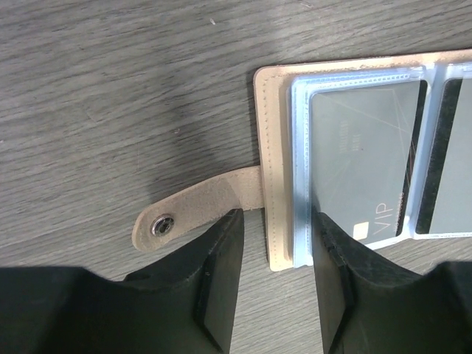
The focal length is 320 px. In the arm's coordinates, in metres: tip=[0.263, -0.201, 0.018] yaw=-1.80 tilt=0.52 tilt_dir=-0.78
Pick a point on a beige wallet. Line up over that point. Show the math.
Beige wallet: pixel (254, 187)
Spot straight below the gripper: (272, 213)
Offset right in the picture ≈ -0.008 m
Offset up in the picture ≈ 0.013 m
Picture right, in the arm's axes = (cos(yaw), sin(yaw)) = (cos(-1.80), sin(-1.80)) = (-0.227, -0.974)
Picture up, in the arm's axes = (-sin(yaw), cos(yaw)) = (0.974, -0.227)
Move = offset right · picture right + offset up · picture up = -0.008 · (-0.227, -0.974) + 0.013 · (0.974, -0.227) = (0.014, 0.005) m
Goal = tip + move = (0.263, -0.201) + (0.014, 0.005) = (0.277, -0.196) m
Distance to move = √(0.014² + 0.005²) = 0.015 m
Already lined up (within 0.02 m)? 0.015 < 0.02, so yes
